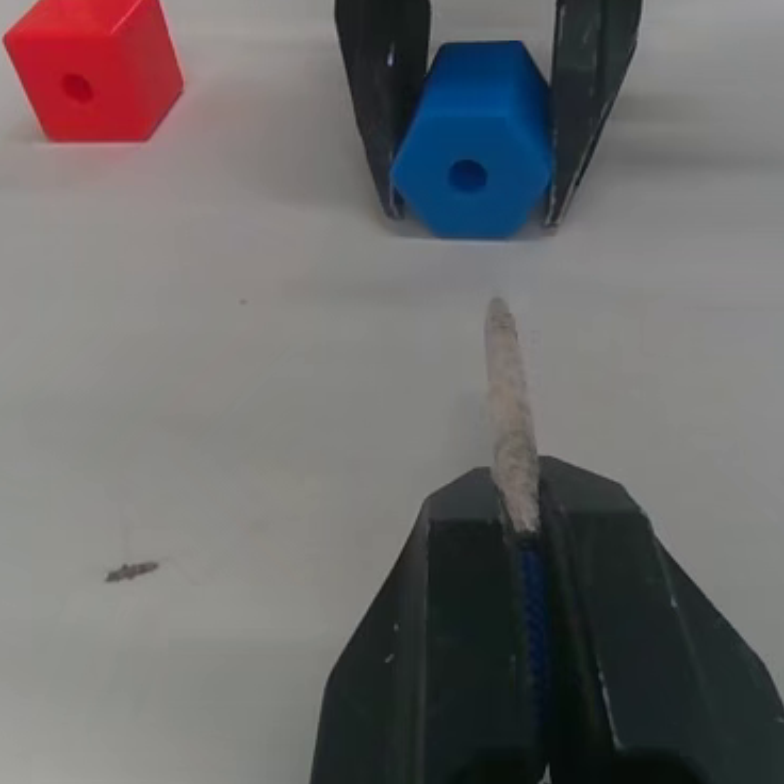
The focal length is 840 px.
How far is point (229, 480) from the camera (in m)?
0.138
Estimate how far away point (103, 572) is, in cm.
12.8
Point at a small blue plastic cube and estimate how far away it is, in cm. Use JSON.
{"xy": [474, 141], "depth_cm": 15.6}
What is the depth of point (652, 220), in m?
0.177
